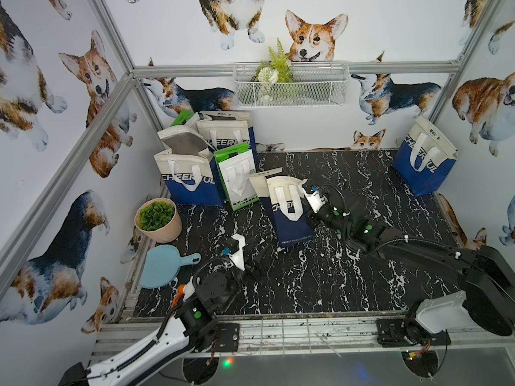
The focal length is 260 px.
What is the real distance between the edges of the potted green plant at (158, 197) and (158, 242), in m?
0.16
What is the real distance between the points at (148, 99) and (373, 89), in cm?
89.8
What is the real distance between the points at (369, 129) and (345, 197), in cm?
71.6
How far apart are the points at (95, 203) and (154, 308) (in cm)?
36.8
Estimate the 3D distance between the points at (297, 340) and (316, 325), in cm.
7.1
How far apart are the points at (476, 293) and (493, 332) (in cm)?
9.9
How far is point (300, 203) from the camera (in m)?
0.78
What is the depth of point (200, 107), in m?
1.08
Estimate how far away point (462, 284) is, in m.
0.46
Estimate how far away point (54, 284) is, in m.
0.61
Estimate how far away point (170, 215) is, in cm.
91.5
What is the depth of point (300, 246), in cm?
93.8
